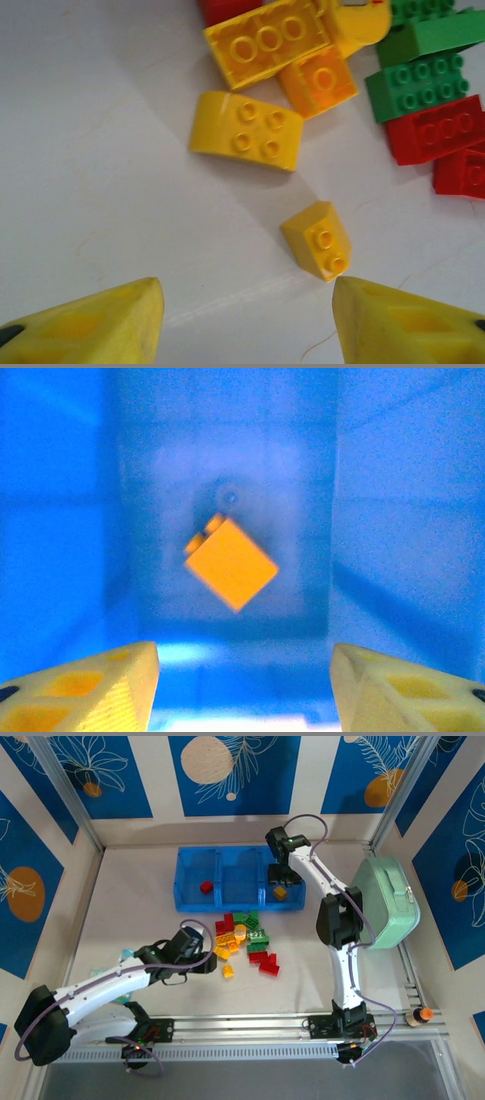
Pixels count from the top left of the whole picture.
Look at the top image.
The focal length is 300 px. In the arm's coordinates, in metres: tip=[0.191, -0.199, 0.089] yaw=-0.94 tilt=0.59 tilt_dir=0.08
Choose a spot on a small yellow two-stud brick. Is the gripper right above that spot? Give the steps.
Small yellow two-stud brick: pixel (318, 239)
Spot straight below the gripper: (202, 251)
Gap right in the picture ≈ 0.052 m
Gap up in the picture ≈ 0.009 m
Picture right, in the arm's axes = (cos(yaw), sin(yaw)) = (cos(-0.94), sin(-0.94)) = (0.590, -0.808)
Picture up, in the arm's axes = (-sin(yaw), cos(yaw)) = (0.808, 0.590)
Move = gap right × picture right + gap up × picture up = 0.052 × (0.590, -0.808) + 0.009 × (0.808, 0.590) = (0.038, -0.037) m
Target = tip + move = (0.191, -0.199) + (0.038, -0.037) = (0.229, -0.236) m
Distance to move = √(0.038² + (-0.037)²) = 0.053 m
Lined up (within 0.02 m)? 0.053 ≥ 0.02, so no
